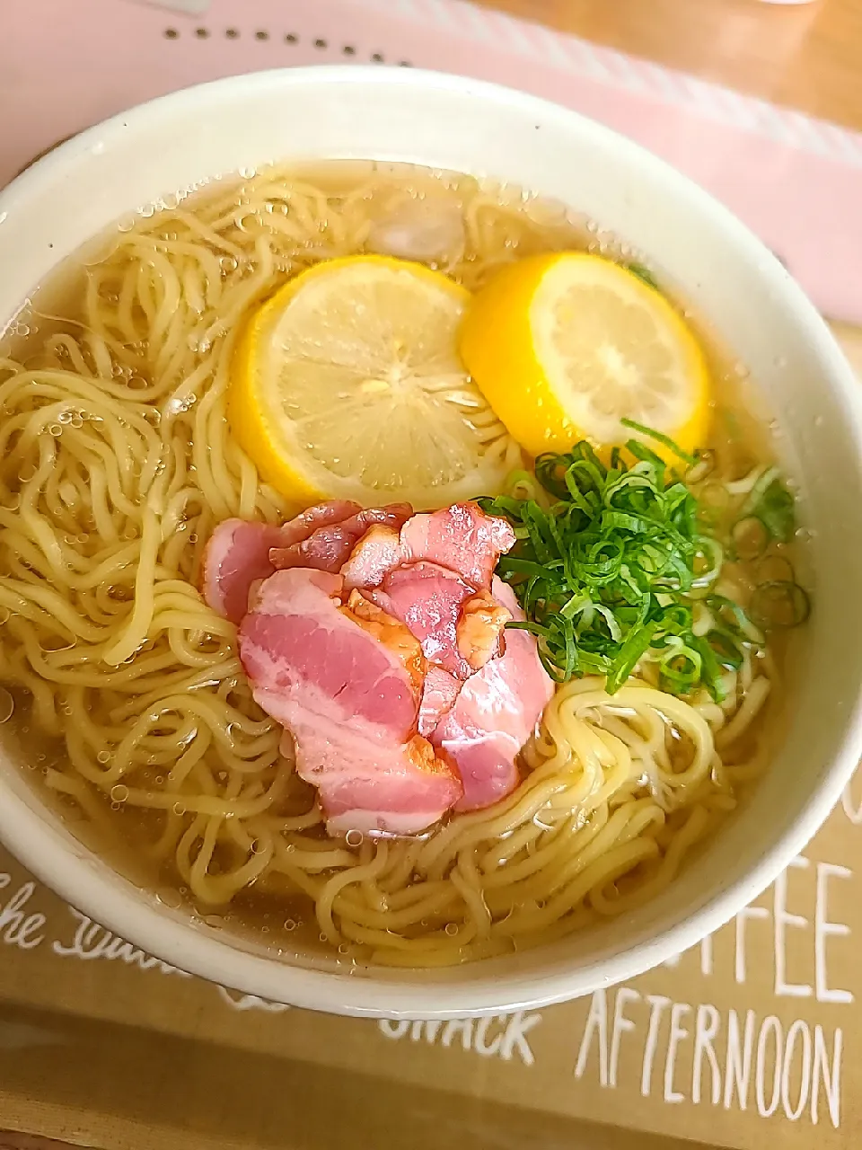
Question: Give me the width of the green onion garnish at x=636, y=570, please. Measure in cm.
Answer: about 4.7 centimetres

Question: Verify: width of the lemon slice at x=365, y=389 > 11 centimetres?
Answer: nope

